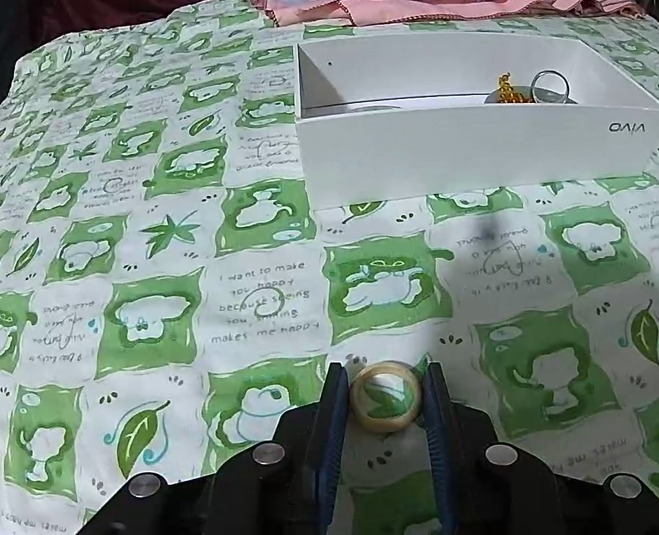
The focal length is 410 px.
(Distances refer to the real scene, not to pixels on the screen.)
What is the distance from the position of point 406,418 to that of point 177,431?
73 millimetres

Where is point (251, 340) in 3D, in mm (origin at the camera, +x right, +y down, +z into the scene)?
(-27, 25, 140)

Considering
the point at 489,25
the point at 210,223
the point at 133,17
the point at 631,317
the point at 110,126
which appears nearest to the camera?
the point at 631,317

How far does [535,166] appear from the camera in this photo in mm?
170

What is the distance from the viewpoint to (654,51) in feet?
1.000

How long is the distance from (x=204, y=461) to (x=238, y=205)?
11.4 cm

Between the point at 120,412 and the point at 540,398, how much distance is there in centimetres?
14.1

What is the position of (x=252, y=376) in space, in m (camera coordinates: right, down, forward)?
(-0.026, 0.036, 0.132)

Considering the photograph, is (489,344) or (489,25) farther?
(489,25)

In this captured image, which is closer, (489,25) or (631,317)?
(631,317)

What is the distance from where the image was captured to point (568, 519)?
0.056 m

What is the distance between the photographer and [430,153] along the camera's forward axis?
162 mm

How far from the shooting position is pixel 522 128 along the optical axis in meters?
0.154

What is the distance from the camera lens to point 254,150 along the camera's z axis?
21.4 cm

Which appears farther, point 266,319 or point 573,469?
point 266,319

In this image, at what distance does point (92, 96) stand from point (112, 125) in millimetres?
96

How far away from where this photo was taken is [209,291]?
156 mm

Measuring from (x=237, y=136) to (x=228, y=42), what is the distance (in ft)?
0.610

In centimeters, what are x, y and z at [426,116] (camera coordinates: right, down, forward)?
(3.6, -5.9, 14.9)

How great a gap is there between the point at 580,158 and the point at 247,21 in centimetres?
35.9

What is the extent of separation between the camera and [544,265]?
0.147 metres

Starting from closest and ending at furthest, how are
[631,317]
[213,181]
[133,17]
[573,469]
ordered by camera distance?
[573,469] < [631,317] < [213,181] < [133,17]

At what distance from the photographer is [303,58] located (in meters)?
0.211
